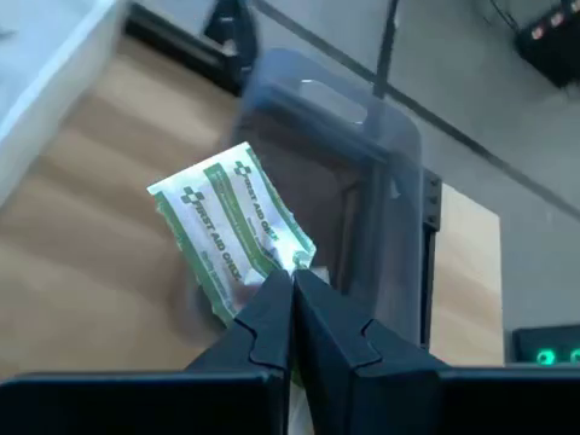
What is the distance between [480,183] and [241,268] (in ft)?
7.010

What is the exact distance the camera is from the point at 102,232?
23.9cm

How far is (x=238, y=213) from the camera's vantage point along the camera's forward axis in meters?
0.108

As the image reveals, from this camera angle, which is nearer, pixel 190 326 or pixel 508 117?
pixel 190 326

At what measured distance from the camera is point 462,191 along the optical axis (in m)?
1.911

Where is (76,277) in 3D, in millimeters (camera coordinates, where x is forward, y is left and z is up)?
(223, 127, -36)

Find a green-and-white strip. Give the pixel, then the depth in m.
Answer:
(238, 228), 0.107 m

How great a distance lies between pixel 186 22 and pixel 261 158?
0.137 m

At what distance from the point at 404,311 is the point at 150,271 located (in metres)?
0.171

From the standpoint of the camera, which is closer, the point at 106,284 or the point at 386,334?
the point at 386,334

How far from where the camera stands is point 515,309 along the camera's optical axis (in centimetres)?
178.9

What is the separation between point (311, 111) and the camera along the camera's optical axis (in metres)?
0.308

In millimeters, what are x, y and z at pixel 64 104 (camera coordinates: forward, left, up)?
(232, 140, 70)

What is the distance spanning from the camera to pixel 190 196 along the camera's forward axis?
0.327ft

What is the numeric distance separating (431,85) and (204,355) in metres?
2.317

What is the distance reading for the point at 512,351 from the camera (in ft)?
5.527

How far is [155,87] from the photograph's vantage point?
29.6 centimetres

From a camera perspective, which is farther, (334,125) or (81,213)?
(334,125)
